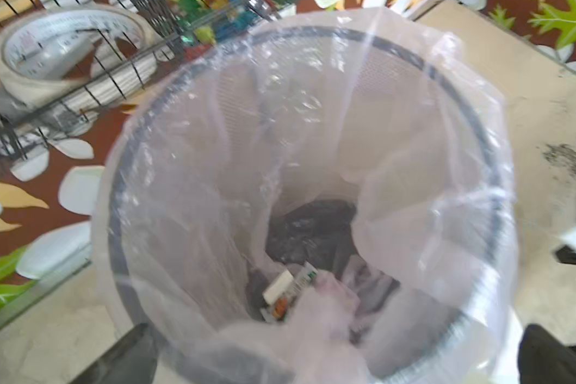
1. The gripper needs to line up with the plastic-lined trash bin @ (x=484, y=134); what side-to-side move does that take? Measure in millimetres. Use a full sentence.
Measured left/right from the fingertips, the plastic-lined trash bin @ (x=484, y=134) sits 93 millimetres right.
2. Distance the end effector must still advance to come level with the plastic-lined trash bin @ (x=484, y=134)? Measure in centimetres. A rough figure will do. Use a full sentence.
The gripper's remaining advance to be level with the plastic-lined trash bin @ (x=484, y=134) is 14 centimetres.
